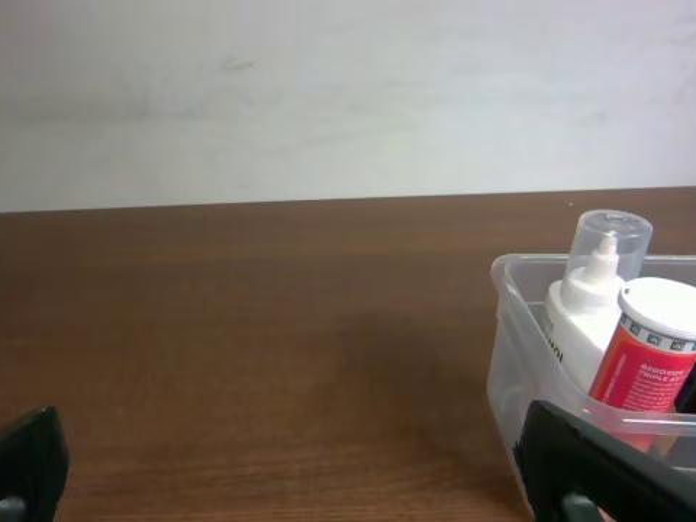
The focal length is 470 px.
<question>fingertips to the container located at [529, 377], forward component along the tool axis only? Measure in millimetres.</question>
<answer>123mm</answer>
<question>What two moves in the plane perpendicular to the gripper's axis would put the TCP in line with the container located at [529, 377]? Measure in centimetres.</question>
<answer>12.2cm right; 9.0cm down</answer>
